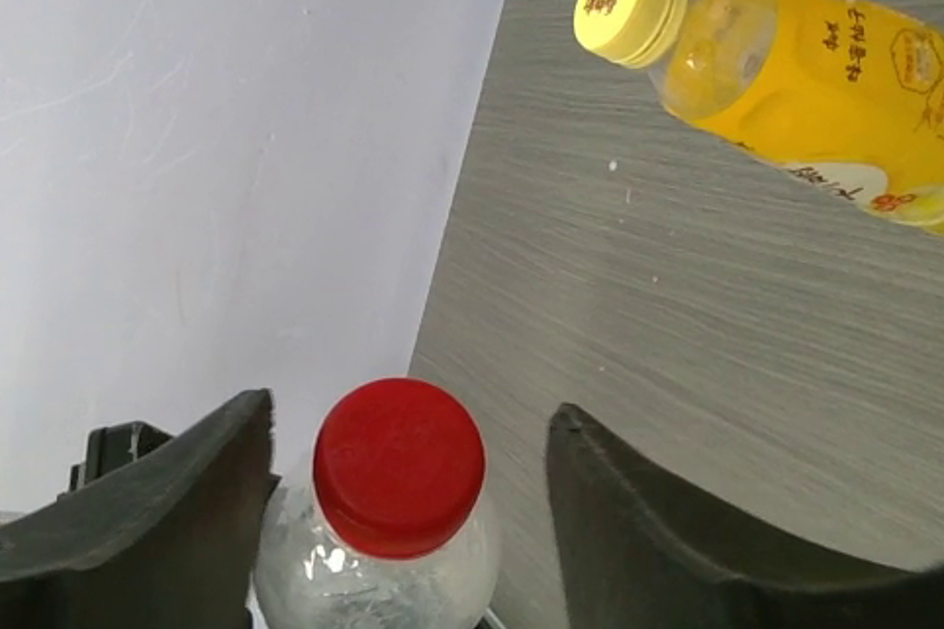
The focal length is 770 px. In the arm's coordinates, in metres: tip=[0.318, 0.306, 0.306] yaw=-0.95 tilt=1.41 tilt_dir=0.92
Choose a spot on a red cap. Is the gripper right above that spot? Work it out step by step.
Red cap: pixel (398, 465)
Spot straight below the gripper: right of the image
Error right in the image: about 0.011 m, after correcting for the viewing angle (in raw pixels, the point is left of the landing spot)
Error up in the image: about -0.012 m
Image right, in the arm's axes = (cos(yaw), sin(yaw)) = (cos(-0.95), sin(-0.95)) = (0.582, -0.813)
Image up, in the arm's axes = (-sin(yaw), cos(yaw)) = (0.813, 0.582)
Move = error right * image right + error up * image up = 0.011 * (0.582, -0.813) + (-0.012) * (0.813, 0.582) = (-0.003, -0.016) m
Goal = tip + move = (0.318, 0.306) + (-0.003, -0.016) = (0.315, 0.290) m
Distance to move = sqrt((-0.003)^2 + (-0.016)^2) = 0.016 m
Lined up (within 0.02 m)? 0.016 < 0.02, so yes
